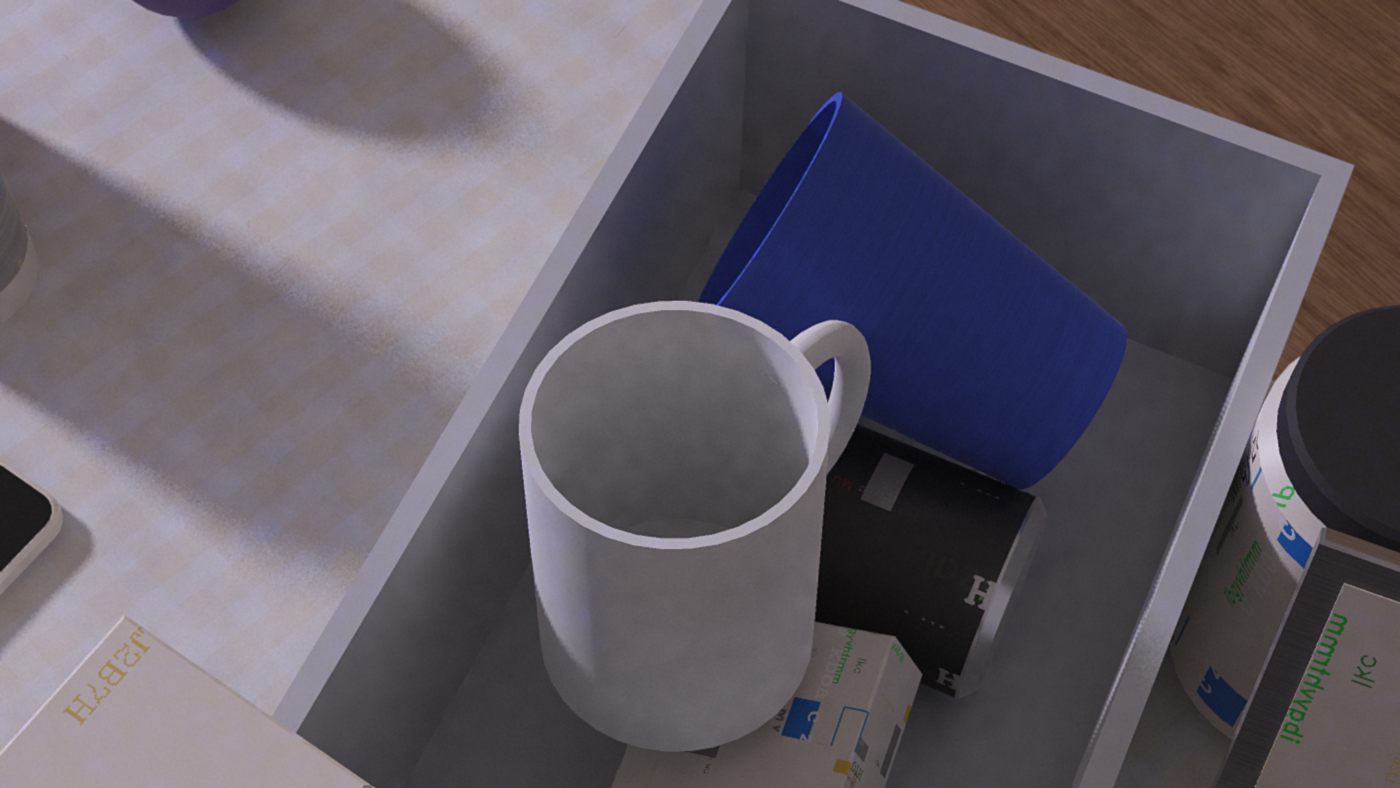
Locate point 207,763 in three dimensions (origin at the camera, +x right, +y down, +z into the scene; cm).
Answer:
(-8.4, 6.3, 38.2)

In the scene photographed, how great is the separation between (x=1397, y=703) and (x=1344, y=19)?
5.332 feet

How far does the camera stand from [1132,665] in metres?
0.57

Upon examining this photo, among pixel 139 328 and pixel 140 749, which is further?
pixel 139 328

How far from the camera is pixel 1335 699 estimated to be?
21.72 inches

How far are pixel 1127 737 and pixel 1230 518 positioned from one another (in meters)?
0.09

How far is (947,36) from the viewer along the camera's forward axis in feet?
2.23

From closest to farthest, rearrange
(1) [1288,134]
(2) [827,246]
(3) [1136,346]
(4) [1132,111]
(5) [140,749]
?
(5) [140,749]
(2) [827,246]
(4) [1132,111]
(3) [1136,346]
(1) [1288,134]

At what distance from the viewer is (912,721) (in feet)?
2.27

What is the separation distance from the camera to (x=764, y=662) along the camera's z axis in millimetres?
593

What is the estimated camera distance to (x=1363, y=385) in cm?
58.5

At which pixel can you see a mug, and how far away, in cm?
(675, 467), 63.7 cm

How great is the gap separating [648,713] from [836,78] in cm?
23.0

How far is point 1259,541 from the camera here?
60.7 centimetres

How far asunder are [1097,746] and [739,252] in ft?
0.68

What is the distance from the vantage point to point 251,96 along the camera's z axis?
2.673 ft

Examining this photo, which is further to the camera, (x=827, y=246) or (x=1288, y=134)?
(x=1288, y=134)

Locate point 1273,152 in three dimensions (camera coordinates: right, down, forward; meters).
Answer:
(0.170, -0.072, 0.659)
